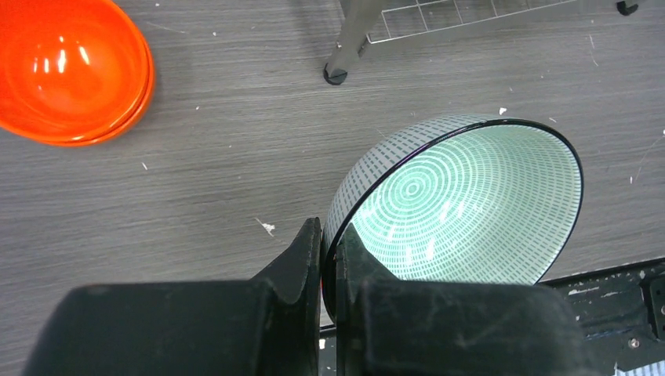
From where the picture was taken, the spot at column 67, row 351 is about 0.03 m away.
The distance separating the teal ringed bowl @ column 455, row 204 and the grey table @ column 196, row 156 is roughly 0.23 m.
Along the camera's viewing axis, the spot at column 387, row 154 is 0.11 m out.
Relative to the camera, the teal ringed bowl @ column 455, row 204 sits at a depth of 0.17 m.
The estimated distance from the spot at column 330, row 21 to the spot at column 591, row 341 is 0.44 m.
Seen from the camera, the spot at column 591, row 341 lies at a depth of 0.37 m.
